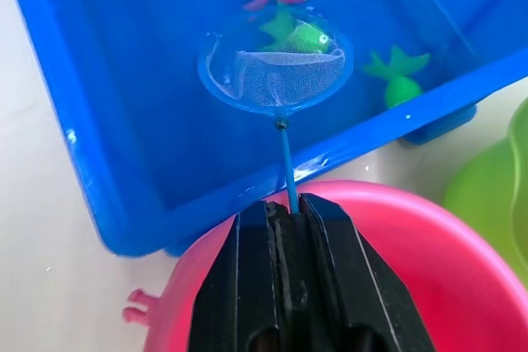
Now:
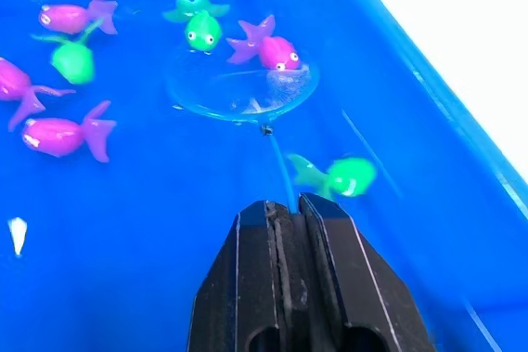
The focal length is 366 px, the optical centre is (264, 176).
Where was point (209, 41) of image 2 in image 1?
out of view
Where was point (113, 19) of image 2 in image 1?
out of view
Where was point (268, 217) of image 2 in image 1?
on the gripper
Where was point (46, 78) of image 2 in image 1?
out of view
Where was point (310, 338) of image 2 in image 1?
on the gripper
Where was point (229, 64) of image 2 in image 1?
out of view
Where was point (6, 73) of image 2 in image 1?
out of view
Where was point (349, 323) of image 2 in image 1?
on the gripper
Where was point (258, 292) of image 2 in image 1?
on the gripper
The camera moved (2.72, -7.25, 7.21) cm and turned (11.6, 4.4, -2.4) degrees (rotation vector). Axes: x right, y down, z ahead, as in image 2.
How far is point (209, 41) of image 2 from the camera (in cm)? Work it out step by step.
Match in image 1: out of view, so can't triangulate
Depth by eye ≈ 18.9 cm
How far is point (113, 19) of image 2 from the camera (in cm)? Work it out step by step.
Match in image 1: out of view, so can't triangulate
Depth by eye ≈ 20.7 cm
